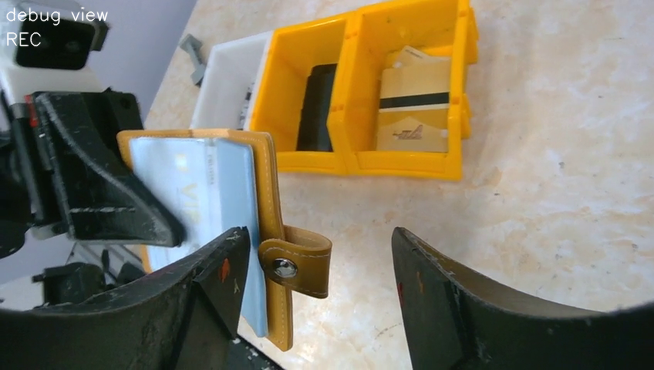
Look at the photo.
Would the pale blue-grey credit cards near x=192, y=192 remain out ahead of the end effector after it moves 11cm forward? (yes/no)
no
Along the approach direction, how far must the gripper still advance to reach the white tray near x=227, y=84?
36.6cm
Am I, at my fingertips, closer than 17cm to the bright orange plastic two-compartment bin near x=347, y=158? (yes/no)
no
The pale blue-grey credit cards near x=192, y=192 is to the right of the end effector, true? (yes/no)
no
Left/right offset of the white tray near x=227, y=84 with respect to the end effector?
left by 14.6cm
